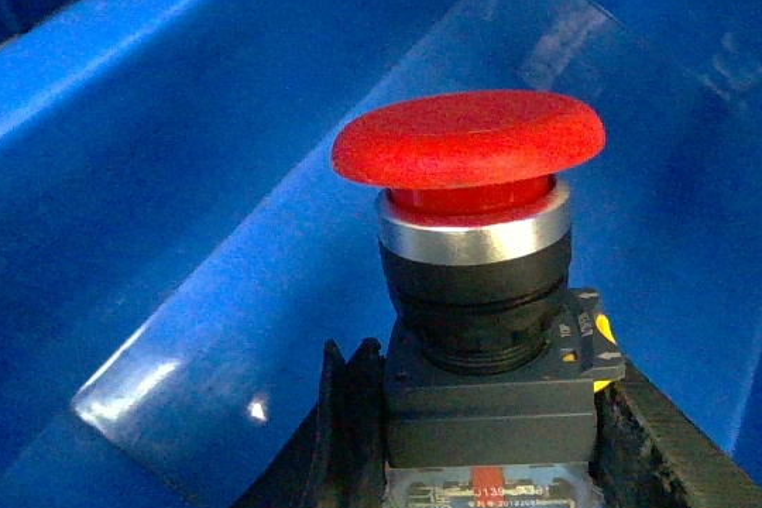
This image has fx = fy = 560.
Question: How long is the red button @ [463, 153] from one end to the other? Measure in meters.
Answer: About 0.036 metres.

